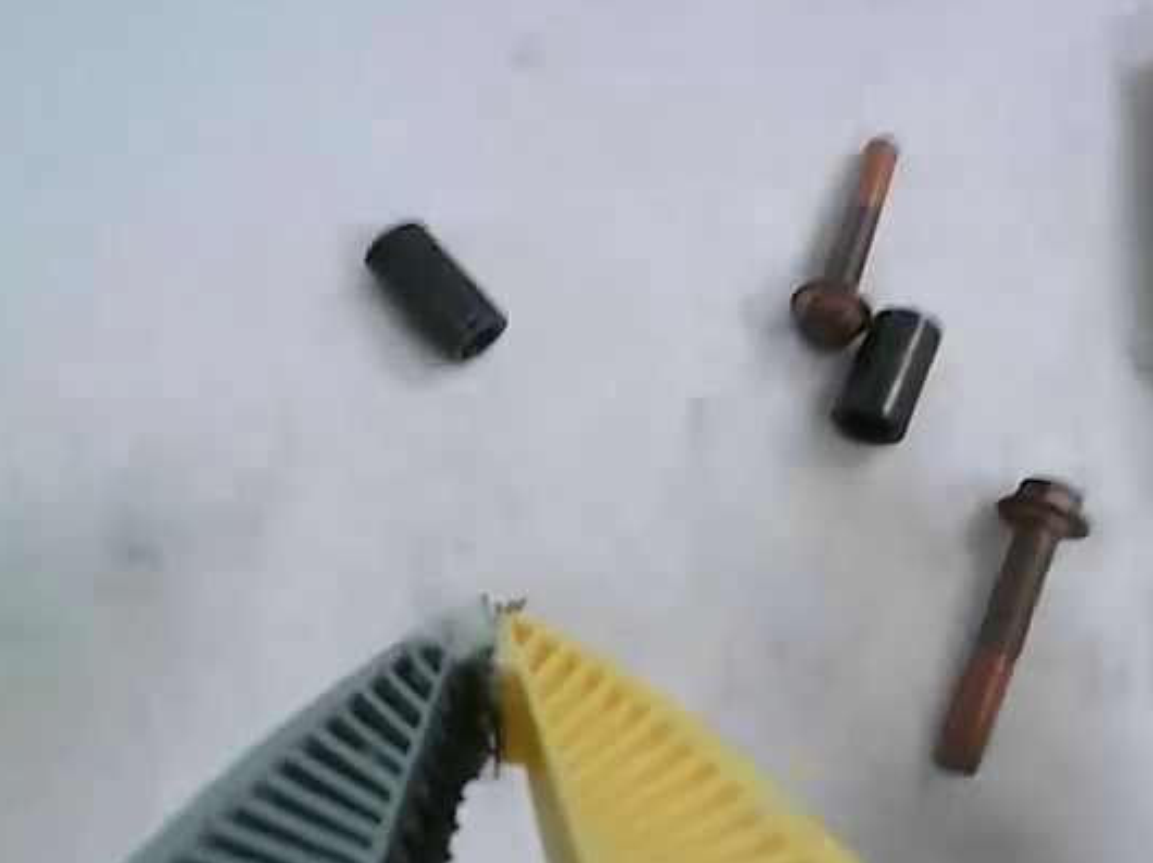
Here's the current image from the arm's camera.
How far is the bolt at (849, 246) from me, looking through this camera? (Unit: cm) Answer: 25.8
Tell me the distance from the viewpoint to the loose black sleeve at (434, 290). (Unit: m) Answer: 0.230
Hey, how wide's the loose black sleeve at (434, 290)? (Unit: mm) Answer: 18
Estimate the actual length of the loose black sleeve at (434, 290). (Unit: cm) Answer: 3.6
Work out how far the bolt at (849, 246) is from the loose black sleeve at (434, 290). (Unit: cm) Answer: 11.1
